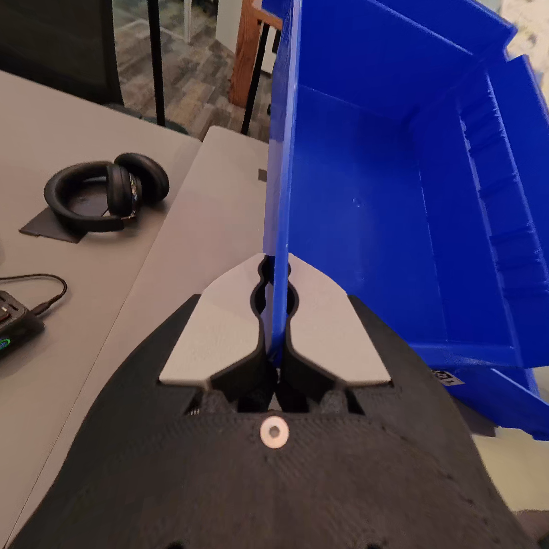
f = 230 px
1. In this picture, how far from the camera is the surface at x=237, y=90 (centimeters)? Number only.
230.5
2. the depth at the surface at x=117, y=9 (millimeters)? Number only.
2874
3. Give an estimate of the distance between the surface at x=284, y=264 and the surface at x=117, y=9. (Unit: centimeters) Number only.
474.3
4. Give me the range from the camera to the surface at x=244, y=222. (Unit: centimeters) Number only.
43.5
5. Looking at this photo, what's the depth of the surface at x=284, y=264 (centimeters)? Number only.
9.9
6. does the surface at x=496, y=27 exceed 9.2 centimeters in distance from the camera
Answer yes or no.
Yes.
